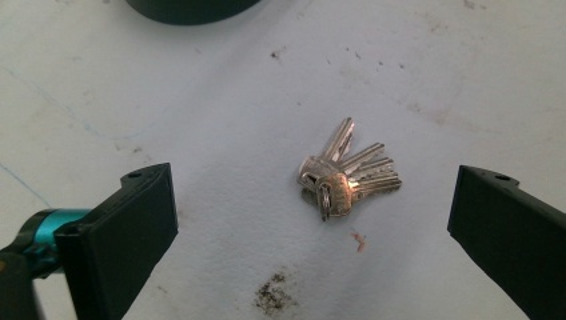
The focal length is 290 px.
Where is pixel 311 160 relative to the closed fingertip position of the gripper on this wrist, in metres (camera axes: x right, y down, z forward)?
(0.007, -0.006, 0.058)

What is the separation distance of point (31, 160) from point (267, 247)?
0.545 ft

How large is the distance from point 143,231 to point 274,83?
0.489ft

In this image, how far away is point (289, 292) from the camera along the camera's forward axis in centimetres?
15.6

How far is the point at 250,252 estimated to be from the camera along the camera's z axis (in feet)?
0.538

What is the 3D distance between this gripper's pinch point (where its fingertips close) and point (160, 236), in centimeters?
5.7

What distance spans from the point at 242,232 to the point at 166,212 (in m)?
0.088

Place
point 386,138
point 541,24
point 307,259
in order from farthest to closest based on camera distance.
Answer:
point 541,24 → point 386,138 → point 307,259

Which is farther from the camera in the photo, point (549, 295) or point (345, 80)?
point (345, 80)

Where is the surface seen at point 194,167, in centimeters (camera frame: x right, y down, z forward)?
(-5.6, 0.5, 18.4)

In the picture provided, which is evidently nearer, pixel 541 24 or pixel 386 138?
pixel 386 138

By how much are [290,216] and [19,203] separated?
0.169 meters

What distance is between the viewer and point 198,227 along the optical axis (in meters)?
0.171

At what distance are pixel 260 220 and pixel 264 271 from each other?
0.028 m

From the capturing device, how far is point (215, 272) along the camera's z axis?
16.2 cm

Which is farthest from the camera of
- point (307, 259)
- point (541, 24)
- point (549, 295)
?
point (541, 24)

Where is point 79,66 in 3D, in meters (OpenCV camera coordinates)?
(-0.154, -0.071, 0.217)

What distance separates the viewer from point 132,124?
0.197 meters

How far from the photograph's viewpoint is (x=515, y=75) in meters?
0.190

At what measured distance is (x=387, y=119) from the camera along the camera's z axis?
185mm

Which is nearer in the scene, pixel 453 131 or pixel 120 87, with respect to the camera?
pixel 453 131

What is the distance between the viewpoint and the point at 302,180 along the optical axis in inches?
6.61

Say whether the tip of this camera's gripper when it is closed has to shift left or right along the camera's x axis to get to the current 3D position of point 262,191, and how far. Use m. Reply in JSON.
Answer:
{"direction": "left", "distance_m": 0.022}

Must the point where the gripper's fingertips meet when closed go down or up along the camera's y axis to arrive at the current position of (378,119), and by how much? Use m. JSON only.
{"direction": "up", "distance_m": 0.032}

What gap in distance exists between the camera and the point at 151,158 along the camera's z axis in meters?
0.188

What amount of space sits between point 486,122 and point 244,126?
0.154 m

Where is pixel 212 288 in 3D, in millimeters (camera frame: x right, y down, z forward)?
(-38, 71, 159)
